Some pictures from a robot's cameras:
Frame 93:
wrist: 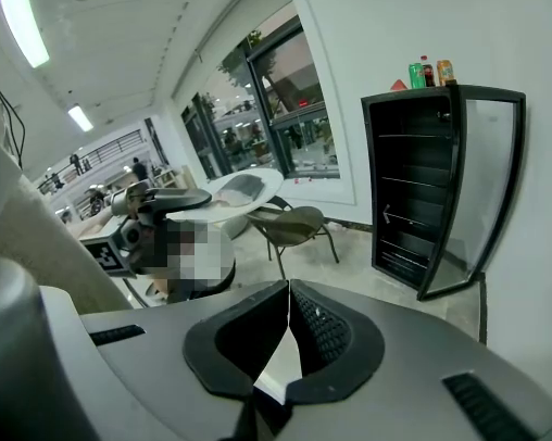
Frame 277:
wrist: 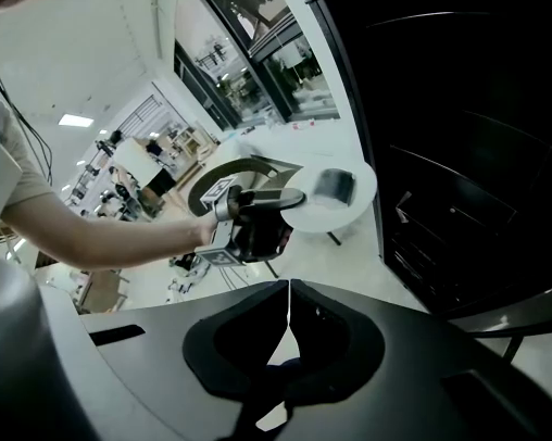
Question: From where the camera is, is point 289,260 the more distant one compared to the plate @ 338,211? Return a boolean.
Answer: true

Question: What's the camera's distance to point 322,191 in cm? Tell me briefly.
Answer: 22 centimetres.

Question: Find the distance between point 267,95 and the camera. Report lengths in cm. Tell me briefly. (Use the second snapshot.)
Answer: I'd say 119 centimetres.

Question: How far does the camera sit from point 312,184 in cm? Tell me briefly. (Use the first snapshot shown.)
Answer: Approximately 156 centimetres.

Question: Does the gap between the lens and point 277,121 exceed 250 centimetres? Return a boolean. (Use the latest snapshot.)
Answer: false

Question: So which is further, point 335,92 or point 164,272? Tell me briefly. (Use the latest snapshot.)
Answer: The more distant is point 164,272.

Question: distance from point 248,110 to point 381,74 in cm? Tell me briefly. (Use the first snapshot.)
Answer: approx 164 centimetres

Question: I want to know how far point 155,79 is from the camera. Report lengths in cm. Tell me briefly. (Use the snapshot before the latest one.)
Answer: It's roughly 217 centimetres from the lens.

